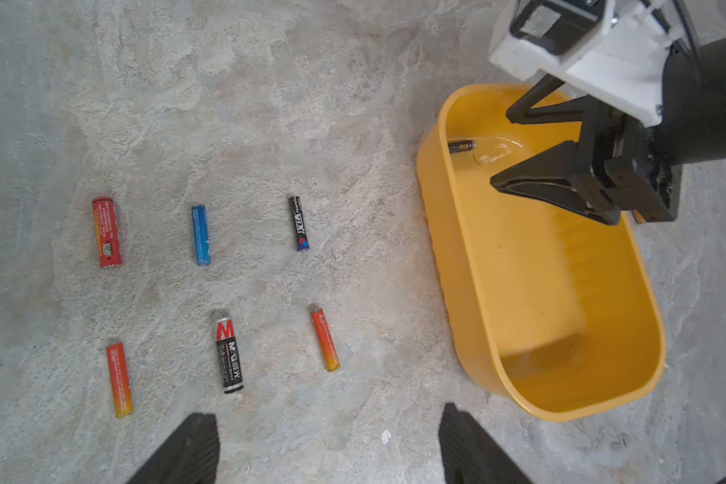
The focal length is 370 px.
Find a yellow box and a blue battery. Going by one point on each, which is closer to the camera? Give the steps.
Yellow box: at (543, 279), depth ≈ 34.9 cm
Blue battery: at (198, 208), depth ≈ 27.6 cm
Depths: 27.6 < 34.9
Closer: blue battery
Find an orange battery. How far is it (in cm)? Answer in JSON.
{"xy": [116, 355], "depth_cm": 23.9}
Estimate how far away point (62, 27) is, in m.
0.291
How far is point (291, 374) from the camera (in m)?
0.270
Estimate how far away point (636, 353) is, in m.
0.292
